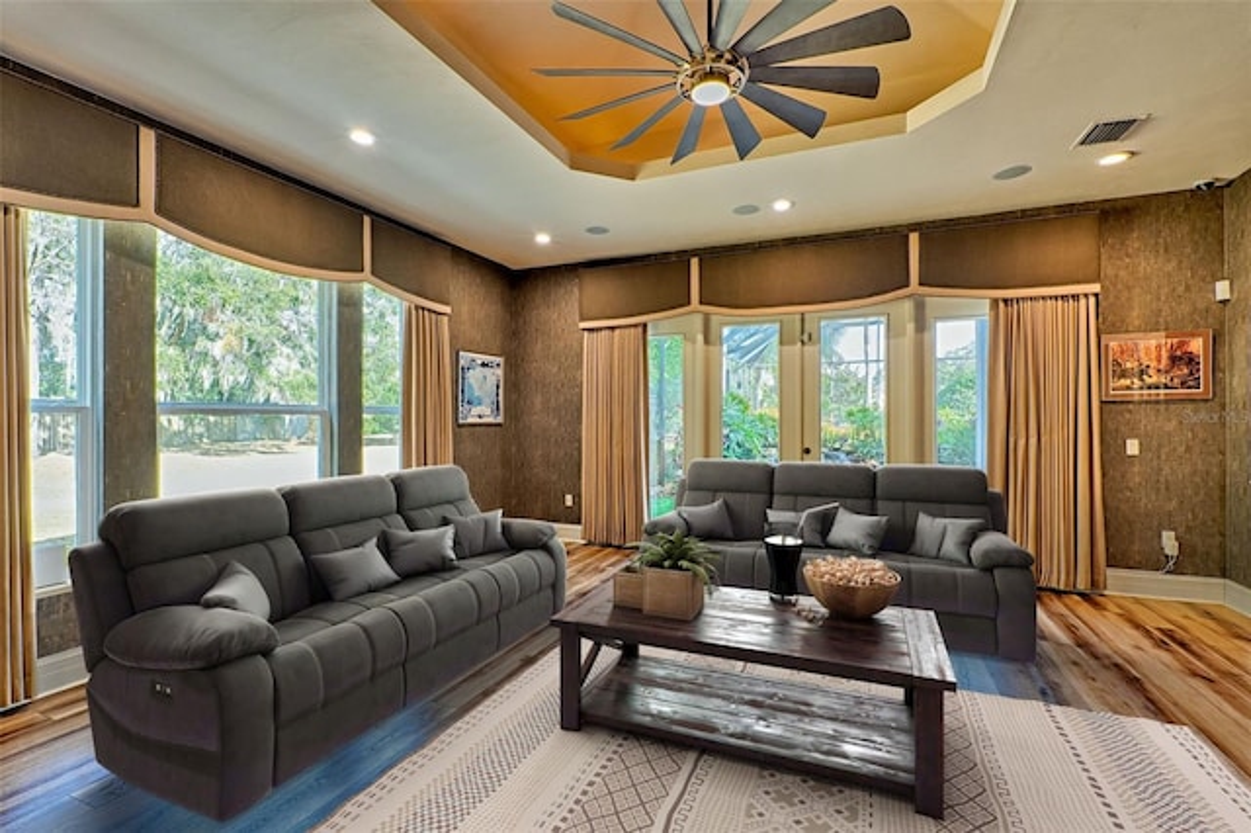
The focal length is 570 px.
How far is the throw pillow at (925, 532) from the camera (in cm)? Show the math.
Endpoints: (933, 515), (921, 557)
True size ≈ 26.1 cm
Size in pixels = √((933 - 921)² + (557 - 515)²) = 44 px
Depth = focal length · true size / size in pixels = 570 · 26.1 / 44 = 338.1 cm
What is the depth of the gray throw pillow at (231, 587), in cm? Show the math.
Endpoints: (200, 599), (270, 615)
True size ≈ 28.0 cm
Size in pixels = √((270 - 200)² + (615 - 599)²) = 72 px
Depth = focal length · true size / size in pixels = 570 · 28.0 / 72 = 221.7 cm
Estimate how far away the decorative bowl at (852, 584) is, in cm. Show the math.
Endpoints: (804, 580), (902, 580)
True size ≈ 38.0 cm
Size in pixels = 902 - 804 = 98 px
Depth = focal length · true size / size in pixels = 570 · 38.0 / 98 = 221.0 cm
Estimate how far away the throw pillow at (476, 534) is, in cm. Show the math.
Endpoints: (445, 523), (503, 515)
True size ≈ 35.0 cm
Size in pixels = √((503 - 445)² + (523 - 515)²) = 59 px
Depth = focal length · true size / size in pixels = 570 · 35.0 / 59 = 338.1 cm
